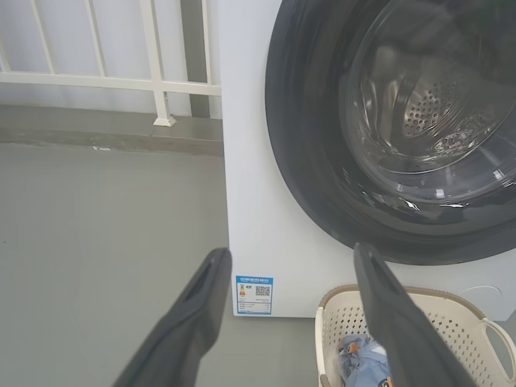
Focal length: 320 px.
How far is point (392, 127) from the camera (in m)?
0.432
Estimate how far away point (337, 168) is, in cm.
40.2
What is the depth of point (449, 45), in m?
0.374
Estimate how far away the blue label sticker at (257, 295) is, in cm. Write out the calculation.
Actual size: about 5.9 cm
Edges: (236, 295), (272, 295)
Size in the image = 272 - 236 = 36 px
Depth = focal length * actual size / size in the image = 320 * 5.9 / 36 = 52.4 cm
